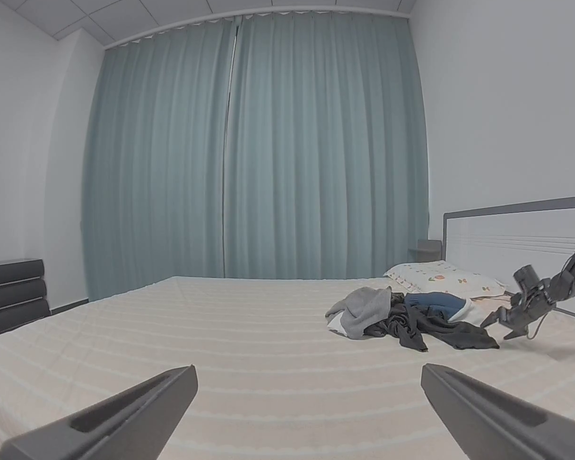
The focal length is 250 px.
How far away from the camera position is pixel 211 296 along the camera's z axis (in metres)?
1.167

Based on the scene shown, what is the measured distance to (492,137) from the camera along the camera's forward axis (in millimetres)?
1033

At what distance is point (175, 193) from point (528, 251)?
7.879ft

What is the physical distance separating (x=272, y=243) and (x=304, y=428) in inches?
64.76

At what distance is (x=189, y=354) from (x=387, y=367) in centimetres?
49.7

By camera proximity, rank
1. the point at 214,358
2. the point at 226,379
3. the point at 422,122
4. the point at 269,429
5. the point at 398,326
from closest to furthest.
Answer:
1. the point at 269,429
2. the point at 226,379
3. the point at 214,358
4. the point at 398,326
5. the point at 422,122

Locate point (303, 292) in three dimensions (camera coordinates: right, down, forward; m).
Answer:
(0.083, 0.326, 1.246)

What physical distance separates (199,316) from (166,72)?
7.826 ft

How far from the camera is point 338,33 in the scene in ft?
6.339

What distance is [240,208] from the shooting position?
6.467ft

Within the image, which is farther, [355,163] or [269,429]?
[355,163]

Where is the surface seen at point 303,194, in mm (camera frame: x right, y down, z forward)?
(127, -285, 1930)

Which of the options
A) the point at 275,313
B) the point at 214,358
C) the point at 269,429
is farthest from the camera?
the point at 275,313

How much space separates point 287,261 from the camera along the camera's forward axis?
75.97 inches

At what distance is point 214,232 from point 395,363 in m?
1.741

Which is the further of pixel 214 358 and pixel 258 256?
pixel 258 256

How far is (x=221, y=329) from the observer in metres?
0.744

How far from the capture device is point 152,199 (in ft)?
6.714

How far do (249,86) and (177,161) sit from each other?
0.896 meters

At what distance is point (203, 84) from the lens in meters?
2.022

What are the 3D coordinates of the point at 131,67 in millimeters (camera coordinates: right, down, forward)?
(-1661, -1731, 2109)

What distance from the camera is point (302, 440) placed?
0.293 meters
